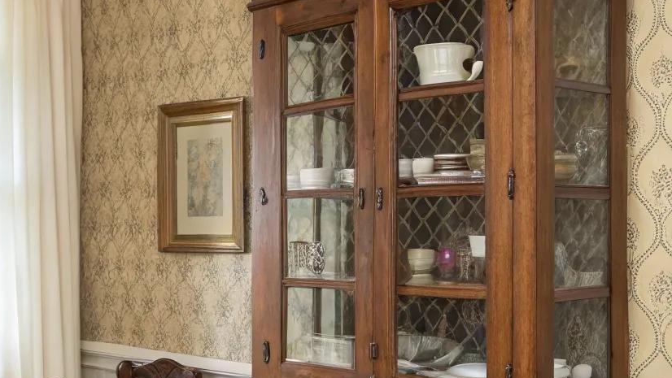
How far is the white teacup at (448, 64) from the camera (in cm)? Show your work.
Edges: (417, 68), (481, 60)
Physical size ≈ 16.3 cm
Size in the image = √((481 - 417)² + (68 - 60)²) = 64 px
Focal length ≈ 1010 px
Distance = focal length × physical size / size in the image = 1010 × 16.3 / 64 = 257.2 cm
